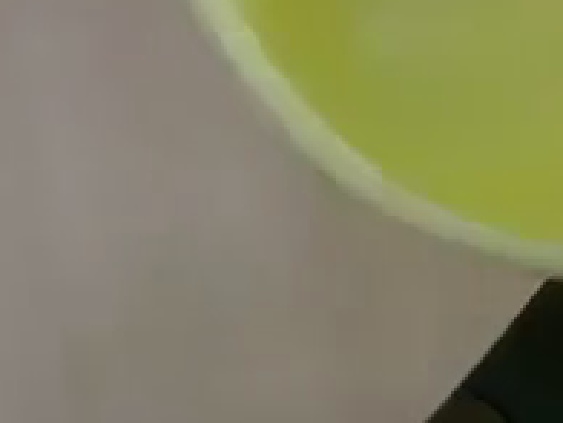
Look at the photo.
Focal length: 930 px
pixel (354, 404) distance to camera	316 millimetres
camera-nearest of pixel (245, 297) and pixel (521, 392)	pixel (521, 392)
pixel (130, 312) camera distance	319 millimetres
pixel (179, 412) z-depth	319 millimetres
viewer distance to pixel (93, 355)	320 millimetres
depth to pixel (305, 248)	315 millimetres
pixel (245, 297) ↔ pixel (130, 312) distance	36 millimetres
